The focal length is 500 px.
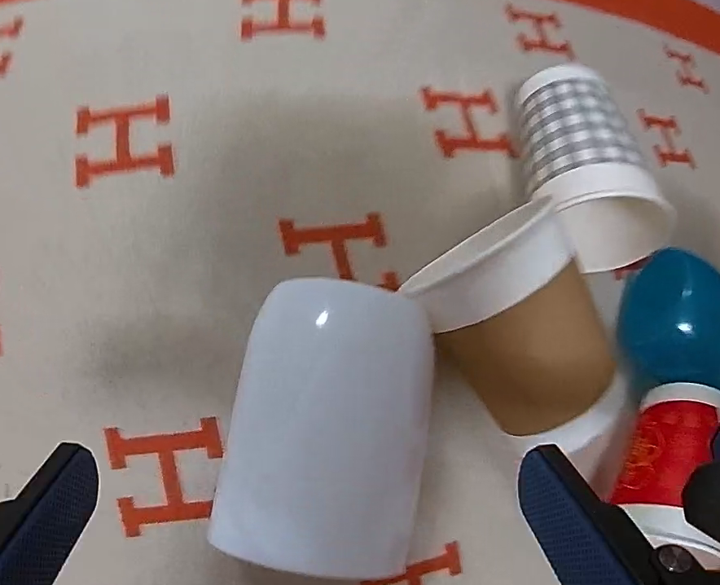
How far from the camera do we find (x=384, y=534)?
0.467 feet

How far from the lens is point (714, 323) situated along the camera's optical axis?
7.82 inches

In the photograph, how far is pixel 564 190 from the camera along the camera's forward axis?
0.622ft

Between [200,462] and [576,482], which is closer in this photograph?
[576,482]

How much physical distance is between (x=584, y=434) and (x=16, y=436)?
220mm

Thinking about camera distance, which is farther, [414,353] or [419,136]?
[419,136]

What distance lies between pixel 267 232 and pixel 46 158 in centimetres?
11.1

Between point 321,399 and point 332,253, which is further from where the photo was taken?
point 332,253

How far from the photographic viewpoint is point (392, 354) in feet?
0.518

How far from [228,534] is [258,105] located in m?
0.185

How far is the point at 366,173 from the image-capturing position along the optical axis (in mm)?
229

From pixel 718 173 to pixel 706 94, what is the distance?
0.090 meters

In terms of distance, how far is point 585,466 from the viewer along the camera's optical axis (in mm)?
220

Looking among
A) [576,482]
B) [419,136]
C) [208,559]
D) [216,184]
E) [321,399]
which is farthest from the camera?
[419,136]

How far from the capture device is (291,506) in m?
0.133

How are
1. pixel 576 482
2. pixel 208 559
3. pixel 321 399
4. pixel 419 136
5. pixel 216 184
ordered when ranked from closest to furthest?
pixel 576 482
pixel 321 399
pixel 208 559
pixel 216 184
pixel 419 136

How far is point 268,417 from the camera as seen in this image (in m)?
0.144

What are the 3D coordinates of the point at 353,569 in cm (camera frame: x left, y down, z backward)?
(0.0, 8.1, -13.2)

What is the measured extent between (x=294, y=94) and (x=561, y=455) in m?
0.199

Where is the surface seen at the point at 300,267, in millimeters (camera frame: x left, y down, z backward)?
(25, -10, -209)

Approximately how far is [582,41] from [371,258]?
0.245 m

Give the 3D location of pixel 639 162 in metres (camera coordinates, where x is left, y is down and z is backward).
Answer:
(-0.123, -0.056, -0.190)

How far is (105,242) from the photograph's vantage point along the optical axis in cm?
19.0
